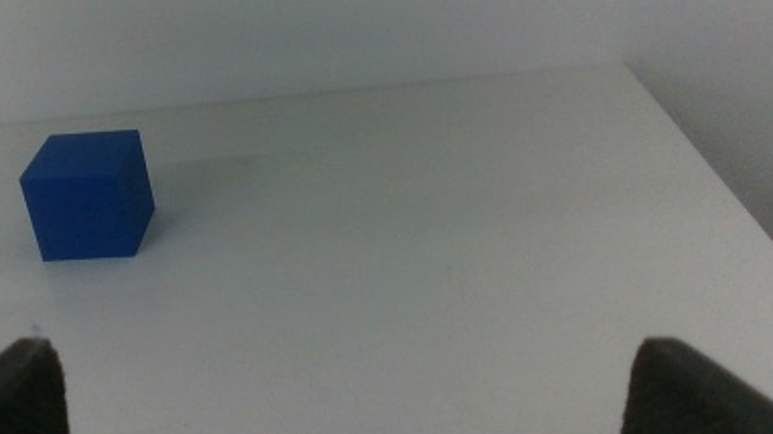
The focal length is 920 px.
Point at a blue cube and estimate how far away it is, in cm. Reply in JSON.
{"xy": [86, 187], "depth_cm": 46.4}
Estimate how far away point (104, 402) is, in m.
0.388
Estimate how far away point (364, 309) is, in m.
0.431
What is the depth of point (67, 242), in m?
0.482
